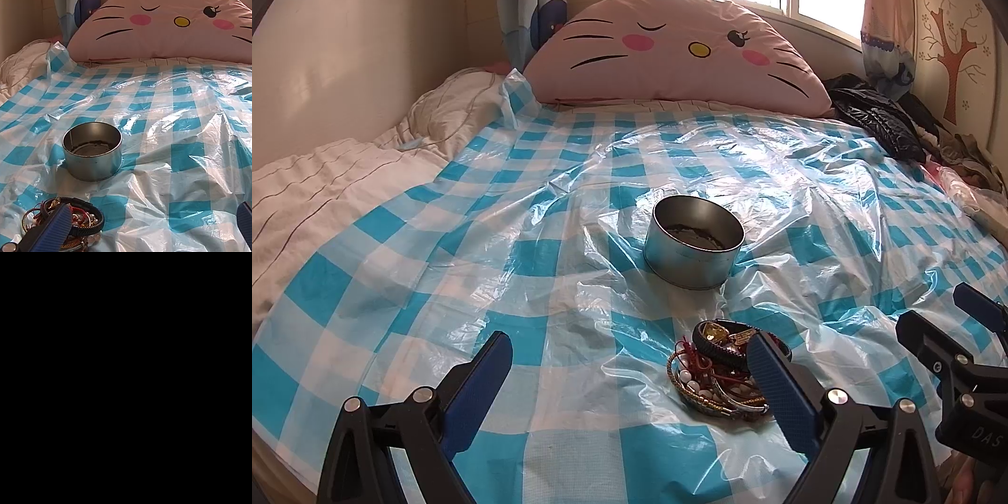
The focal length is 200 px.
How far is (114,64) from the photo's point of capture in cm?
93.6

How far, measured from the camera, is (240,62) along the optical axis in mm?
789

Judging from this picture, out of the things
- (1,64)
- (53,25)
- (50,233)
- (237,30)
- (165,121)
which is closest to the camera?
(50,233)

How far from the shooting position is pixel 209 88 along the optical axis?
0.554 meters

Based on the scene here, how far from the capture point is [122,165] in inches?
12.80

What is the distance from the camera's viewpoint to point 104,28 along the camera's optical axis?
35.31 inches

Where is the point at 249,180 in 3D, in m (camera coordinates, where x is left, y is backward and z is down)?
(-0.172, -0.237, 0.075)

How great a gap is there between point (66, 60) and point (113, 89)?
0.333 metres

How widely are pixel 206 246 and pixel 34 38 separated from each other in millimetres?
1381

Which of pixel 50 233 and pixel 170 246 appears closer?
pixel 50 233

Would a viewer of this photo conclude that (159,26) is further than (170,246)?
Yes

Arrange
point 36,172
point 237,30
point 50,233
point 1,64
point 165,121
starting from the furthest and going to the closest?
point 1,64
point 237,30
point 165,121
point 36,172
point 50,233

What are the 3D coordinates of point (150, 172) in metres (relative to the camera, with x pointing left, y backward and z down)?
(-0.037, -0.297, 0.070)

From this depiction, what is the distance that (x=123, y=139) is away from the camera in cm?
38.6

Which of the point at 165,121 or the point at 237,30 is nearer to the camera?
the point at 165,121

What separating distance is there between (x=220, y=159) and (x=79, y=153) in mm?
239

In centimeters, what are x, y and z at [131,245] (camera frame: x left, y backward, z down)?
(-0.2, -17.9, 12.0)

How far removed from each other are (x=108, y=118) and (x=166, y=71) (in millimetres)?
438

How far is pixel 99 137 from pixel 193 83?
41.3cm

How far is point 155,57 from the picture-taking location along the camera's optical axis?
0.933 m

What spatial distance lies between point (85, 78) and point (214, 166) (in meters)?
0.687

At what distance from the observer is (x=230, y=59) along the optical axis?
2.628ft

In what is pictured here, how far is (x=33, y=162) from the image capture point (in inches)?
13.48
